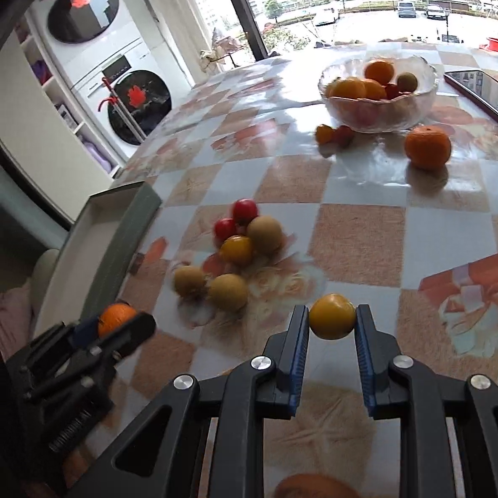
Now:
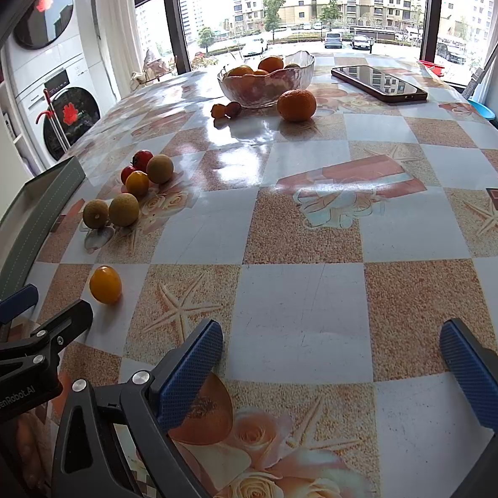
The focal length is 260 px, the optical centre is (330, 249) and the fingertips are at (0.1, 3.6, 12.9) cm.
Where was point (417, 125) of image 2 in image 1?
out of view
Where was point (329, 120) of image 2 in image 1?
[465, 170]
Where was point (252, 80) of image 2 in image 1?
[368, 105]
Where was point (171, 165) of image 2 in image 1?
[279, 228]
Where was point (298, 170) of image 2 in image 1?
[442, 265]
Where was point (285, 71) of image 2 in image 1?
[412, 96]
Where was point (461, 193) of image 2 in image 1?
out of view
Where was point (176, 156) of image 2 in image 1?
[280, 204]
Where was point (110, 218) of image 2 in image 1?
[212, 299]
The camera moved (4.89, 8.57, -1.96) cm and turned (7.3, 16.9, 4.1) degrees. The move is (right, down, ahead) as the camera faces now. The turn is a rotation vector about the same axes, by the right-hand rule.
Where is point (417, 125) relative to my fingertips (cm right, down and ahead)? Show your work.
Same point in image 1: out of view, so can't triangulate
Depth by eye ≈ 23.9 cm
Right of the camera ≈ 9.1 cm
Down from the camera ≈ -13.0 cm
Offset = (right, down, depth) - fingertips = (9.1, -13.0, 23.9) - (0.1, 3.6, 12.9) = (9.0, -16.6, 11.0) cm
Would the fingertips close on that exact spot? no
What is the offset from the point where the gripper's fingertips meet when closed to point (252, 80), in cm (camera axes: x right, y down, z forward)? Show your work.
Same point in image 1: (368, 105)
Lens distortion: too large to triangulate
Depth by eye ≈ 22.6 cm
Right of the camera ≈ -8.4 cm
Down from the camera ≈ -18.1 cm
Offset = (right, down, depth) - fingertips = (-8.4, -18.1, 22.6) - (0.1, 3.6, 12.9) = (-8.5, -21.7, 9.7) cm
Would the fingertips close on that exact spot? no
